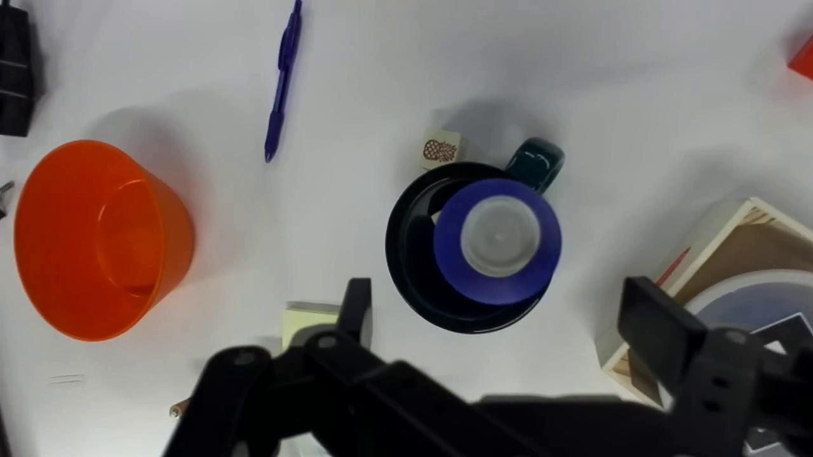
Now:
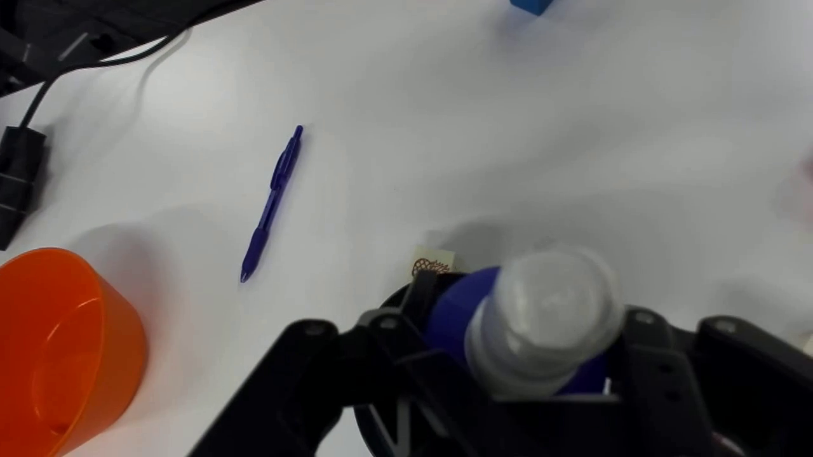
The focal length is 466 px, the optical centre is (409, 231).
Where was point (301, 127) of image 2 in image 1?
[299, 2]
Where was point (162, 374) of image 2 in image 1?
[211, 243]
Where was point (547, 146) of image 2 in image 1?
[546, 21]
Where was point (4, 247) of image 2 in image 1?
[24, 134]
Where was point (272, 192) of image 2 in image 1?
[281, 73]
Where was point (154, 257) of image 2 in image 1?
[177, 140]
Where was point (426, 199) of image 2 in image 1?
[431, 78]
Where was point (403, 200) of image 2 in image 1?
[409, 79]
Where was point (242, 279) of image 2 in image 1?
[267, 160]
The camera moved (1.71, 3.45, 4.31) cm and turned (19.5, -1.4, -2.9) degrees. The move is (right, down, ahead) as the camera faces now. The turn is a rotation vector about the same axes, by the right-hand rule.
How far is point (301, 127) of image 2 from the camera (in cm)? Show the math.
Same point in image 1: (299, 2)
Lens distortion: small
With the camera's turn undone = (299, 2) rotated by (-19.5, 1.4, 2.9) degrees = (328, 173)
Shift in y = 173 - 127 = 46 px
Pixels from centre = 173 - 231 = -58 px
Depth = (focal length * move down - pixels from centre * move ahead) / shift = (466 * 3.45 - (-58) * 4.31) / 46 = (1607.7 - (-249.98)) / 46 = 1857.68 / 46 = 40.4 cm
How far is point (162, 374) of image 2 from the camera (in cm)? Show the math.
Same point in image 1: (211, 243)
Lens distortion: small
With the camera's turn undone = (211, 243) rotated by (-19.5, 1.4, 2.9) degrees = (207, 398)
Shift in x = 207 - 162 = 45 px
Pixels from centre = 207 - 409 = -202 px
Depth = (focal length * move right - pixels from centre * move ahead) / shift = (466 * 1.71 - (-202) * 4.31) / 45 = (796.86 - (-870.62)) / 45 = 1667.48 / 45 = 37.1 cm
